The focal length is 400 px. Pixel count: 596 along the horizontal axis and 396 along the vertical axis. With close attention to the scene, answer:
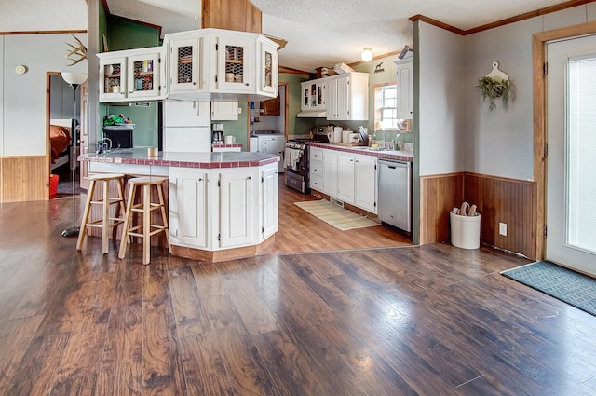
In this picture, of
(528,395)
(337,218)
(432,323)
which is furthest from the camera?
(337,218)

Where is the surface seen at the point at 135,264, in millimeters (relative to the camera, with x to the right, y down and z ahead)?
(-1469, 598, 3592)

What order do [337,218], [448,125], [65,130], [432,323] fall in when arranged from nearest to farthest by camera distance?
[432,323] < [448,125] < [337,218] < [65,130]

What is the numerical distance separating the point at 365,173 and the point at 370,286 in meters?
2.56

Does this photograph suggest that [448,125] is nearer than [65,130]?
Yes

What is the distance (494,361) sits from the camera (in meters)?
2.09

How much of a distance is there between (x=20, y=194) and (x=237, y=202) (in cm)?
477

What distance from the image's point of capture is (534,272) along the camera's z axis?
3418mm

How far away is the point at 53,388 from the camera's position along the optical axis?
6.01ft

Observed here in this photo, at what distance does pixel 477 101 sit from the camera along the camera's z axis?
4242 millimetres

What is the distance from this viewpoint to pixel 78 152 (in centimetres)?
884

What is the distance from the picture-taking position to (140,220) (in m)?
4.21

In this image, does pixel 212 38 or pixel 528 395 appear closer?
pixel 528 395

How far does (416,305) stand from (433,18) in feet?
9.50

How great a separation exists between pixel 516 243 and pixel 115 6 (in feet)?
18.3

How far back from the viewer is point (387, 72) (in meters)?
6.09

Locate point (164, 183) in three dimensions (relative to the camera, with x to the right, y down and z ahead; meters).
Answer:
(-1.32, -0.15, 3.93)

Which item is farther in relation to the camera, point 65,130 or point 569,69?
point 65,130

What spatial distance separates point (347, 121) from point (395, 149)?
177 cm

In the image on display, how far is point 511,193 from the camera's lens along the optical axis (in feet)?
12.9

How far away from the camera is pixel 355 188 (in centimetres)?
570

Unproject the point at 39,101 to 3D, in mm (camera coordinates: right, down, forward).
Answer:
(-4126, -1546, 6344)

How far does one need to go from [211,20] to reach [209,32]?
1.40 ft
